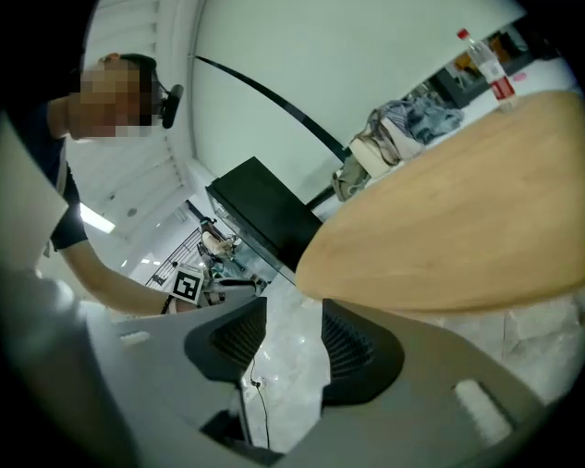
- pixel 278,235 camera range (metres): 0.795
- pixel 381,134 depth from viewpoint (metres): 0.509
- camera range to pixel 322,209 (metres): 1.215
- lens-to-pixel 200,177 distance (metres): 2.006
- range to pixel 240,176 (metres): 0.771
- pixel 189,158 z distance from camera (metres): 1.973
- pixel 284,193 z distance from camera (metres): 0.866
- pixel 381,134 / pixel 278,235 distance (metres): 0.750
